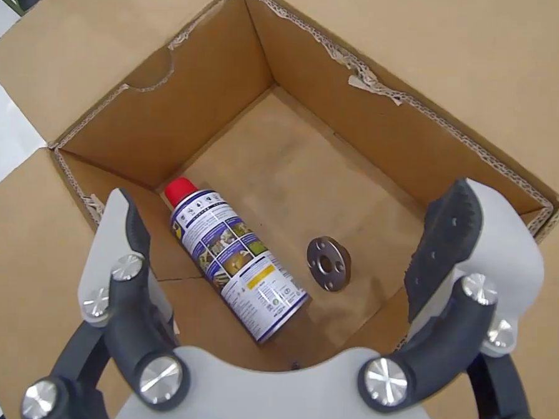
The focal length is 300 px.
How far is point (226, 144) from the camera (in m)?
0.396
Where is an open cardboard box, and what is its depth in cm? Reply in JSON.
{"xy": [447, 32], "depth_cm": 20.5}
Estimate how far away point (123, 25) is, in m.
0.263
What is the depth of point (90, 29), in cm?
26.1
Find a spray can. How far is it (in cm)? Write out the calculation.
Position in the image: (238, 265)
Opposite edges: (204, 274), (253, 231)
Span in the image = √((253 − 204)² + (274 − 231)²) = 65 px
Real span ≈ 6.4 cm
Distance from the camera = focal length × real span ÷ span in the image = 300 × 6.4 ÷ 65 = 29.5 cm
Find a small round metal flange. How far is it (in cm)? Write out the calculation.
Position in the image: (328, 264)
Opposite edges: (323, 236), (336, 291)
Span in the image = √((336 − 323)² + (291 − 236)²) = 57 px
Real span ≈ 5.7 cm
Distance from the camera = focal length × real span ÷ span in the image = 300 × 5.7 ÷ 57 = 30.0 cm
